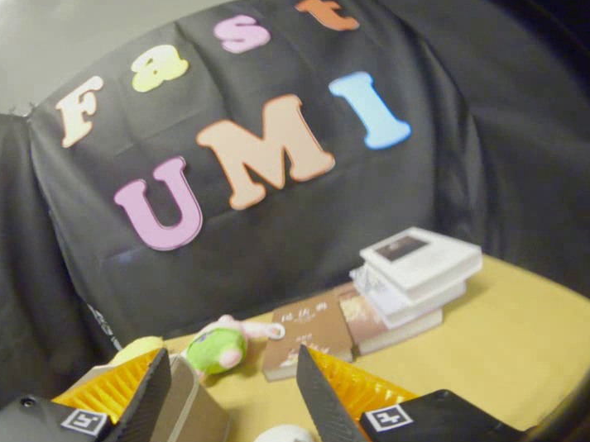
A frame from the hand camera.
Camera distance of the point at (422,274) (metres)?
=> 0.435
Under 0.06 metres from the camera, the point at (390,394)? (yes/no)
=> no
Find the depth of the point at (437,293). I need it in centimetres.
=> 40.8
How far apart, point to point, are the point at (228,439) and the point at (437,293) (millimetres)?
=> 431
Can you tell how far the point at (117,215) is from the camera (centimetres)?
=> 85.6
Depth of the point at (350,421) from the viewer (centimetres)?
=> 6.6
